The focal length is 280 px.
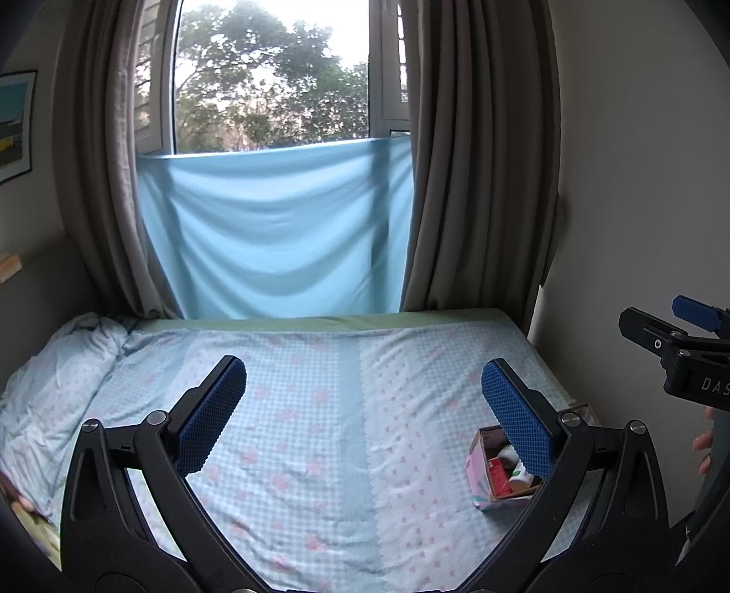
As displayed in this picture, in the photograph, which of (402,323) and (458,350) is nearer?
(458,350)

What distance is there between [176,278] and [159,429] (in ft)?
4.541

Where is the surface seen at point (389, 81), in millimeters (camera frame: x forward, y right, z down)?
(877, 94, -766)

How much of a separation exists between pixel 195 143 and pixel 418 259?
3.452ft

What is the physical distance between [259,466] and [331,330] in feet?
1.734

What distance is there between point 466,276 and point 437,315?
0.193 metres

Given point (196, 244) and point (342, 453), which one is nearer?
point (342, 453)

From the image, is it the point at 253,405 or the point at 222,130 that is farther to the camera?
the point at 222,130

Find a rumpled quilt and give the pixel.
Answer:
[59, 365]

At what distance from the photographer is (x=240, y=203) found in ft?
3.404

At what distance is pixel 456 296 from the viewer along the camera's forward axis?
109.8cm

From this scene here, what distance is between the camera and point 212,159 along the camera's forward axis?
0.946m

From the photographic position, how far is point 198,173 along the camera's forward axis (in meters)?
0.960

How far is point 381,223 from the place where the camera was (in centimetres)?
114.0

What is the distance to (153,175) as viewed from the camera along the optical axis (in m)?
0.926

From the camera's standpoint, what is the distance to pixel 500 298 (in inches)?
43.53

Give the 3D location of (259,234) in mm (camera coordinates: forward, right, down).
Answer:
(1105, -439, -195)

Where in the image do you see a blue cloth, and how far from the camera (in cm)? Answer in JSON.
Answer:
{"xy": [274, 228], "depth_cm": 110.0}

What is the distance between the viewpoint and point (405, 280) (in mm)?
1067
